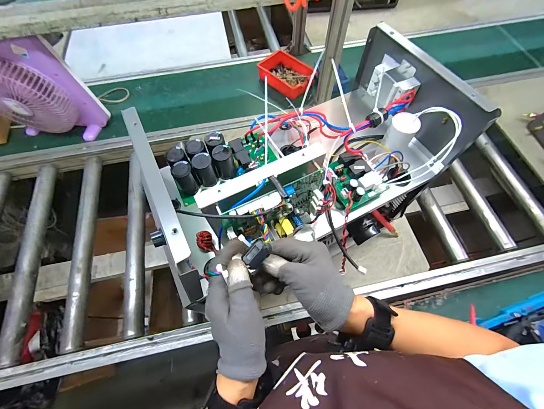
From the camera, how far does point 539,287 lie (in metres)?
0.626

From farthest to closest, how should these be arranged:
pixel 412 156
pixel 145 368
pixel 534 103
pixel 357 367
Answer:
pixel 145 368, pixel 534 103, pixel 412 156, pixel 357 367

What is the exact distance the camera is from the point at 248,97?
959 mm

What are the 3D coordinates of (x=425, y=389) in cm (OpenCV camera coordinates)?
(12.3, 14.9, 20.2)

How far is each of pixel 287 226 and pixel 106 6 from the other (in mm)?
631

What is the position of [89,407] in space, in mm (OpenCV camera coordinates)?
(-816, 909, 1124)

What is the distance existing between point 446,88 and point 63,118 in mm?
982

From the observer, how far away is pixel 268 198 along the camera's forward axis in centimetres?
31.1

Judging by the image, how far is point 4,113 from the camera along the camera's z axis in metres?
0.740

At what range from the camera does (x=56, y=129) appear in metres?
0.799

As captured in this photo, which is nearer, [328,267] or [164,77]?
[328,267]

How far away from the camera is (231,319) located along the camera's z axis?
25.8 centimetres

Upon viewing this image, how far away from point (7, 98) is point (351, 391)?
102.6 centimetres

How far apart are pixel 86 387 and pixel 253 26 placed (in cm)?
214.3

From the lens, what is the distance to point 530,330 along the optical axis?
0.528 metres

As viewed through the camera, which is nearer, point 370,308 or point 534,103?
point 370,308

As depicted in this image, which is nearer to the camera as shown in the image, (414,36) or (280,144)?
(280,144)

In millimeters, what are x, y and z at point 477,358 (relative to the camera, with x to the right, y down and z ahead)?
(221, 165, 269)

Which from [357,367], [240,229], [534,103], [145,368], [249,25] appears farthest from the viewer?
[249,25]

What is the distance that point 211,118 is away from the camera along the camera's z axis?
0.981 meters

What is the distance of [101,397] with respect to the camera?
114.7 centimetres

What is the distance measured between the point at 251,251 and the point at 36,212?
0.846m

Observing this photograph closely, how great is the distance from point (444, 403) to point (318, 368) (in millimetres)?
101
